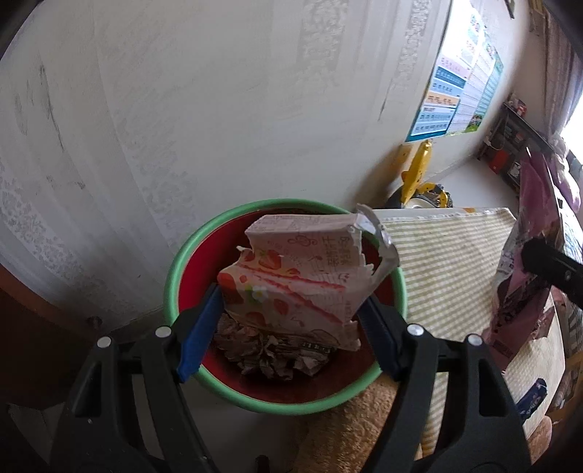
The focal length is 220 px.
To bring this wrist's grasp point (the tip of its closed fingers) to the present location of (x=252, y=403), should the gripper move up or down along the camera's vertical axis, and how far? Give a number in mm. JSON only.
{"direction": "down", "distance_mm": 106}

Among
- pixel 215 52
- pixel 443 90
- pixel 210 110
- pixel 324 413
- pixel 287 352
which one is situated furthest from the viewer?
pixel 443 90

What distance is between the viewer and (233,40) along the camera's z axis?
0.194 m

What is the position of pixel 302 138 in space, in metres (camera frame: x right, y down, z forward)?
(0.023, -0.166, 0.391)

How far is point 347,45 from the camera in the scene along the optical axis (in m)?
0.268

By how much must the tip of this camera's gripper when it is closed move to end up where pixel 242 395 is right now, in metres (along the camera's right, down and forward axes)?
(-0.039, 0.101, 0.011)

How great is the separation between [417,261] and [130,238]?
18.10 inches

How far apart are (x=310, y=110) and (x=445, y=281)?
34.7cm

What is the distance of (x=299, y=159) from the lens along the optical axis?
43.0cm

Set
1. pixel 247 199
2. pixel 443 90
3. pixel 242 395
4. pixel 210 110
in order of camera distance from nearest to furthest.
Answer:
pixel 242 395
pixel 210 110
pixel 247 199
pixel 443 90

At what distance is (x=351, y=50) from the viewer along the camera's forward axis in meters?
0.281

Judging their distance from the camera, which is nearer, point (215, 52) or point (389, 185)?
point (215, 52)

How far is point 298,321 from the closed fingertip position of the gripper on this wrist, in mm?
33

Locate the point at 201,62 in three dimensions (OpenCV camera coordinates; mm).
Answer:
(-106, -198, 198)

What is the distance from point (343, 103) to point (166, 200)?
1.185 ft

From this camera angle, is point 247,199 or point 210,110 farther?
point 247,199

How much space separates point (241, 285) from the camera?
108 millimetres

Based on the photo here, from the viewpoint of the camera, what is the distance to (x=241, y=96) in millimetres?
266

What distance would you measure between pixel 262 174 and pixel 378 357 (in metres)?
0.374

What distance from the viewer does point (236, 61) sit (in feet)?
0.721

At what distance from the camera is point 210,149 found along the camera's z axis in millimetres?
304

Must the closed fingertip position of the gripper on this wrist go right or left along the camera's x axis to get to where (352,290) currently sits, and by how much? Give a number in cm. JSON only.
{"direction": "right", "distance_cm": 2.6}

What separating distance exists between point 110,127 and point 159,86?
78mm

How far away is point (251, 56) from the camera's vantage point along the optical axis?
224mm

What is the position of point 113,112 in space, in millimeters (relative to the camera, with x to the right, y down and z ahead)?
(-208, -137, 176)

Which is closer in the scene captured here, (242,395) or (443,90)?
(242,395)

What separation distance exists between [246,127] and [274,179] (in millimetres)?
139
